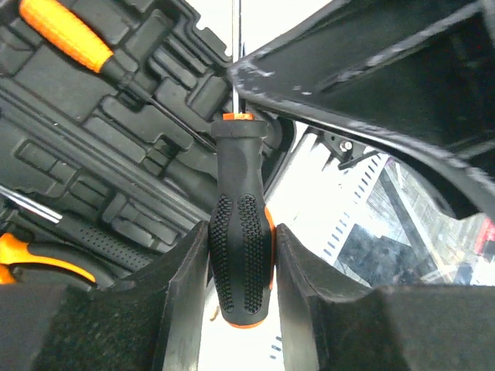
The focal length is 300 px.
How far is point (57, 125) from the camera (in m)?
0.219
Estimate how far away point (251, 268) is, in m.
0.126
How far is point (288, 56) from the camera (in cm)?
11.0
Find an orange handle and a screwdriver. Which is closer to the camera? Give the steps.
Orange handle: pixel (47, 15), depth ≈ 21.3 cm
Screwdriver: pixel (241, 233), depth ≈ 12.4 cm
Depths: 12.4 < 21.3
Answer: screwdriver
